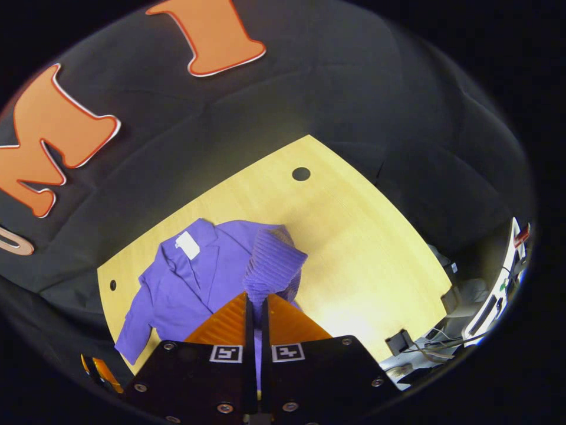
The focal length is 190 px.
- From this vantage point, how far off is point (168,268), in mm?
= 445
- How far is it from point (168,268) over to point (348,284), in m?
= 0.47
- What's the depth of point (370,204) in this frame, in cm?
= 46
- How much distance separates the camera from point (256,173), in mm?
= 586
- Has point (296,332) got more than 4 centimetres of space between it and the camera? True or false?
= true
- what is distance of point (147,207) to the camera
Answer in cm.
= 45
